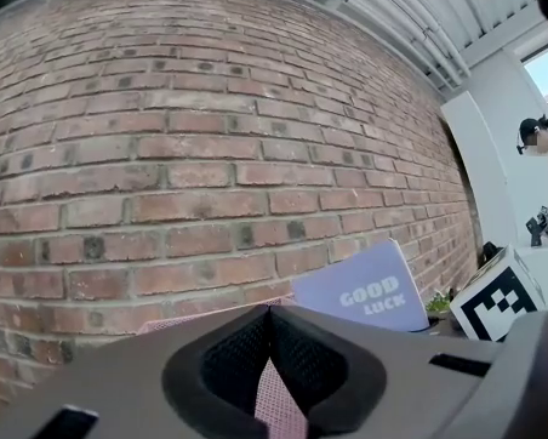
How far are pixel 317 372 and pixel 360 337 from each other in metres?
0.025

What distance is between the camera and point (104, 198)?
24.4 centimetres

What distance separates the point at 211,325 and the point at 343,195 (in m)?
0.426

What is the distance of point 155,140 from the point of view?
0.959 feet

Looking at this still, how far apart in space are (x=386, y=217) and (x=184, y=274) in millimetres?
530

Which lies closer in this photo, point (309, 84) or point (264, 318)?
point (264, 318)

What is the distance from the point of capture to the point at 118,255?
0.787 ft

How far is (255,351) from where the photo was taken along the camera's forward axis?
88mm

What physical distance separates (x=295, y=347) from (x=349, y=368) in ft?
0.123

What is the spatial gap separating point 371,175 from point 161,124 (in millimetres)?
550

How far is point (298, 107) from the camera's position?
44.0cm

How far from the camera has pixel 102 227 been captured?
23.6 centimetres

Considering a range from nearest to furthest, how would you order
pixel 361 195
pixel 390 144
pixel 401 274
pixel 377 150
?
pixel 401 274
pixel 361 195
pixel 377 150
pixel 390 144

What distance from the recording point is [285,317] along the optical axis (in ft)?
0.302

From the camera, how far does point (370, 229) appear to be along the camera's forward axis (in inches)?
17.86

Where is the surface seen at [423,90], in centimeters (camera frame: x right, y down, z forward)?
(127.0, -108.5, 109.0)

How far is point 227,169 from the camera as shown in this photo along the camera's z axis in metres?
0.335

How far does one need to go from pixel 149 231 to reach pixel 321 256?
1.088ft

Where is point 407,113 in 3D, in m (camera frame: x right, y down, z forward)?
(0.703, -0.553, 0.752)

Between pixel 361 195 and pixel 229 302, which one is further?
pixel 361 195

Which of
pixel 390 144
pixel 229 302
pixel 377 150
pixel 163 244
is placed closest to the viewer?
pixel 163 244

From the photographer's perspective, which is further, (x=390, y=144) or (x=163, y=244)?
(x=390, y=144)

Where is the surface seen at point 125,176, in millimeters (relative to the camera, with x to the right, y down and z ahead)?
(-258, -74, 263)
